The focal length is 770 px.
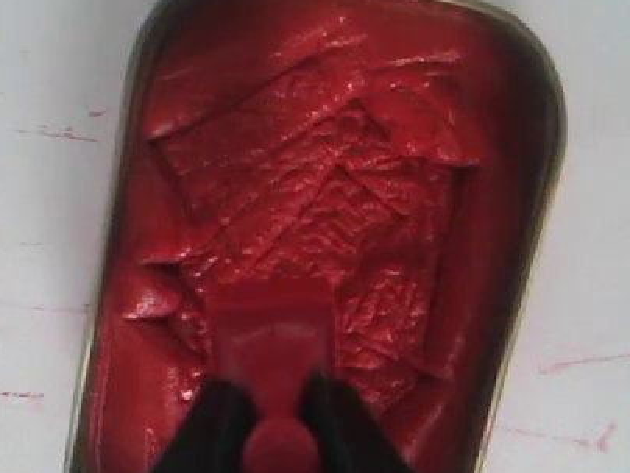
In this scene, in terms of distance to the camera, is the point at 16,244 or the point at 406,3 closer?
the point at 406,3

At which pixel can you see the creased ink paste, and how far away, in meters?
(315,158), 0.166 meters

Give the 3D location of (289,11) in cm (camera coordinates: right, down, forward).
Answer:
(-0.5, -4.6, 15.8)

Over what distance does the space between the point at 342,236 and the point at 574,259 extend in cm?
5.1

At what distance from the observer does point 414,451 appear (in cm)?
16.9

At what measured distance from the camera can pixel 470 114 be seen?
0.517 feet

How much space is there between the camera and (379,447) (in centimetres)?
9.4

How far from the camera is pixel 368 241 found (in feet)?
0.552

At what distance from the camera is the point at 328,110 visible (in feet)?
0.535

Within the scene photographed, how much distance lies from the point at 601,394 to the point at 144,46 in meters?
0.126

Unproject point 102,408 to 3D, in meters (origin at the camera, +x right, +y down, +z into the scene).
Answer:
(-0.047, 0.038, 0.167)

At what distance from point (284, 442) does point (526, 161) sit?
0.081m

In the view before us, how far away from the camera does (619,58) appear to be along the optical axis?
0.165m

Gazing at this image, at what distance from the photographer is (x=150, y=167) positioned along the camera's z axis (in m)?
0.163

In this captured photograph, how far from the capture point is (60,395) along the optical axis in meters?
0.185

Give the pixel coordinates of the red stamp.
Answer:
(272, 345)

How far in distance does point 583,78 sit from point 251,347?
0.313 feet
